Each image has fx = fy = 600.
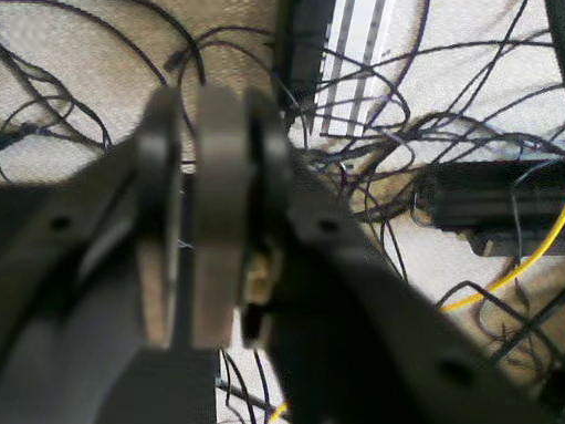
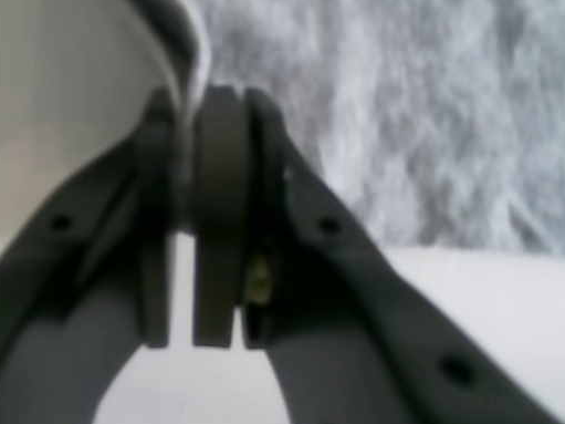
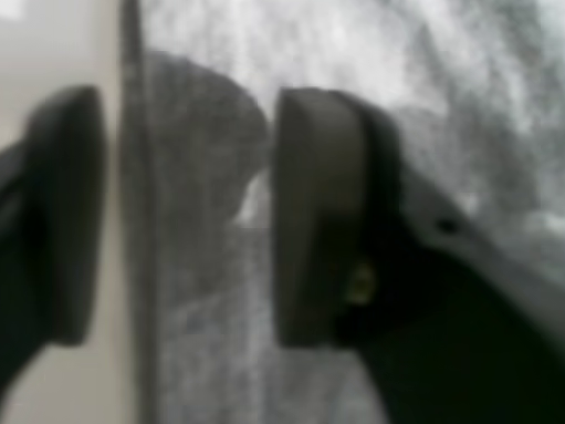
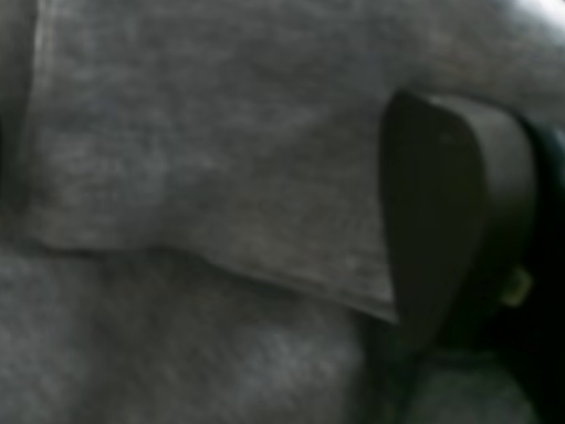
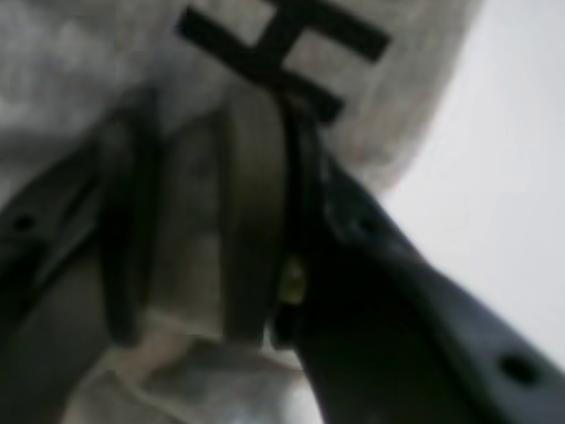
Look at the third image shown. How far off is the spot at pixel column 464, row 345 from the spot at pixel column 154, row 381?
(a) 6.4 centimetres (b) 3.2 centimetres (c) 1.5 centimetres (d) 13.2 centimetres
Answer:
(a) 6.4 centimetres
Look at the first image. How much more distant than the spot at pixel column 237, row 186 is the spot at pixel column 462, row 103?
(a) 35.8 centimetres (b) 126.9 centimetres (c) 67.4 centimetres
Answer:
(c) 67.4 centimetres
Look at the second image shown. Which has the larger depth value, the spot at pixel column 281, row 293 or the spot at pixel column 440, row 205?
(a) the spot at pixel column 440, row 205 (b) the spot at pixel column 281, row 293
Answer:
(a) the spot at pixel column 440, row 205
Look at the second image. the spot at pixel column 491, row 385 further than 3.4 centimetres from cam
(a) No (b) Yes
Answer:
(b) Yes
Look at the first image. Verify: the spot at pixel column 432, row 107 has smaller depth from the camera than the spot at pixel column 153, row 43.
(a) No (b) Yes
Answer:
(a) No
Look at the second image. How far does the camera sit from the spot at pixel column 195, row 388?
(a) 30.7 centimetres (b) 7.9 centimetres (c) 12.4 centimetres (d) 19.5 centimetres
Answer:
(c) 12.4 centimetres
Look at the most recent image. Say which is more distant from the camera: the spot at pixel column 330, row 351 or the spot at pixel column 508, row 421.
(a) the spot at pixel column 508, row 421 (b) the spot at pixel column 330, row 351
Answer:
(b) the spot at pixel column 330, row 351
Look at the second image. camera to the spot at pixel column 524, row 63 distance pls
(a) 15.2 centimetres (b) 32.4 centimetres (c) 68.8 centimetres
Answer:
(a) 15.2 centimetres
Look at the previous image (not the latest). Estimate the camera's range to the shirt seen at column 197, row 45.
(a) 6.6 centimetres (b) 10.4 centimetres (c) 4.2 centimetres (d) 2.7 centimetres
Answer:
(b) 10.4 centimetres
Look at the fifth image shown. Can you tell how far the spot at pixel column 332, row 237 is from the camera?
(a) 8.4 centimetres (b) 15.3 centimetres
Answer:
(a) 8.4 centimetres
